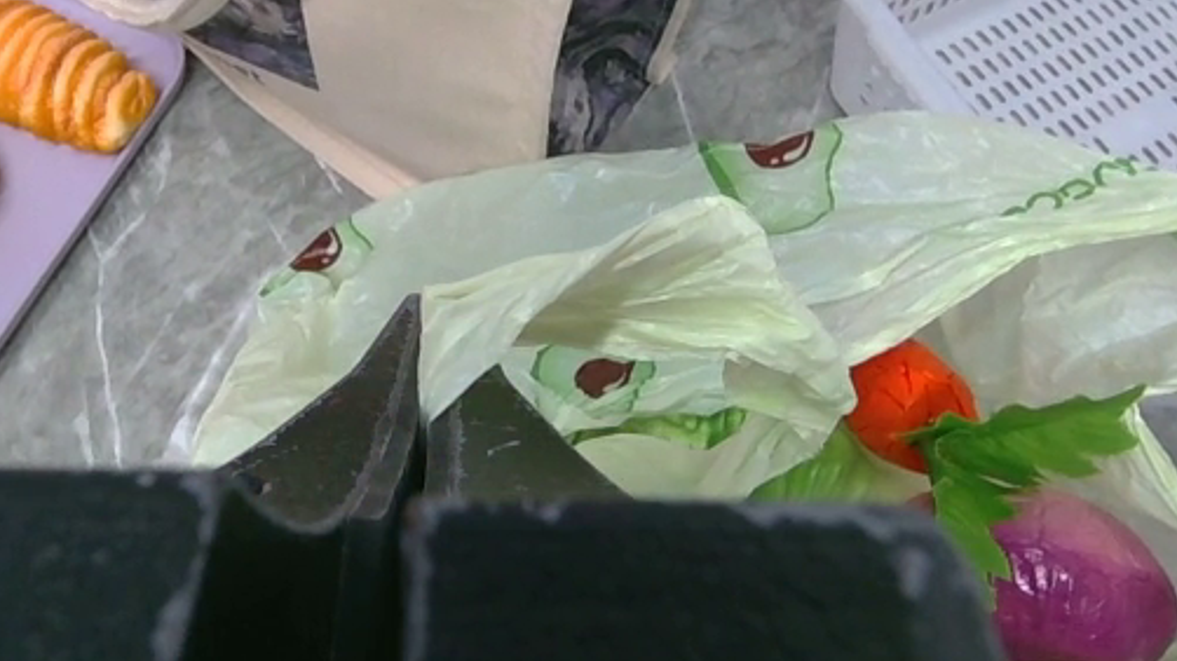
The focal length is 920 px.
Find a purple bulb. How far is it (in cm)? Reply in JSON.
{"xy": [1082, 570], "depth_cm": 23.8}
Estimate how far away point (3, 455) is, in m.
0.38
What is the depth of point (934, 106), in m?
0.35
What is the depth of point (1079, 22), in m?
0.50
